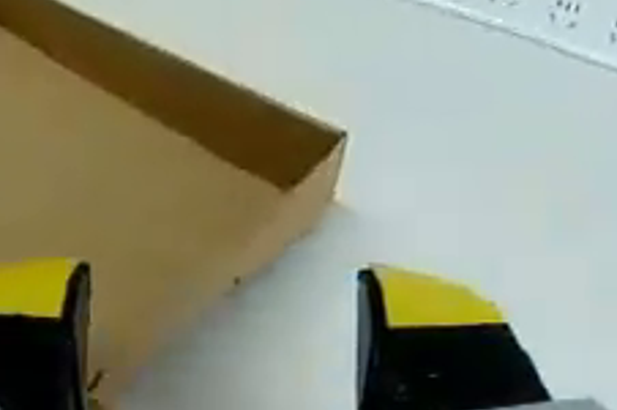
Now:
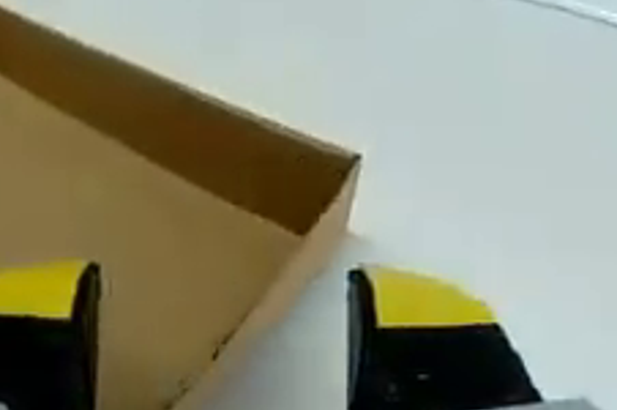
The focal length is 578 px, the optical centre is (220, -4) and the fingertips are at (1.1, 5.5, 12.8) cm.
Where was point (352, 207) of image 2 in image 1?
[338, 177]
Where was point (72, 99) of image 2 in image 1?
[115, 77]
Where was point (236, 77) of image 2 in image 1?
[247, 67]
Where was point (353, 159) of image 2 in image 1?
[340, 135]
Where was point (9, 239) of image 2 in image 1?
[42, 195]
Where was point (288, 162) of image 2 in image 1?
[284, 135]
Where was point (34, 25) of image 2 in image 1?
[89, 14]
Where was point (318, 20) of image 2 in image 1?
[324, 33]
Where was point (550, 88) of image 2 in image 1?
[511, 101]
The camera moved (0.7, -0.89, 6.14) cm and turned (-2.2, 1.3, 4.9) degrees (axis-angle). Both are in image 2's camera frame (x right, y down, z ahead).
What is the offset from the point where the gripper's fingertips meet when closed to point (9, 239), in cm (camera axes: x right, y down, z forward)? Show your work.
Same point in image 1: (42, 195)
Lens distortion: too large to triangulate
Depth ≈ 18.6 cm
Right of the camera ≈ -7.6 cm
Down from the camera ≈ 8.8 cm
Offset = (right, down, depth) − fingertips = (-7.6, 8.8, 18.6) − (1.1, 5.5, 12.8) = (-8.7, 3.3, 5.8) cm
Between the fingers? no
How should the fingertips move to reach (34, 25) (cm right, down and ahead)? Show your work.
Same point in image 1: (89, 14)
Lens distortion: too large to triangulate
Depth ≈ 27.4 cm
Right of the camera ≈ -9.2 cm
Down from the camera ≈ 1.4 cm
Offset = (right, down, depth) − fingertips = (-9.2, 1.4, 27.4) − (1.1, 5.5, 12.8) = (-10.3, -4.1, 14.6) cm
Between the fingers? no
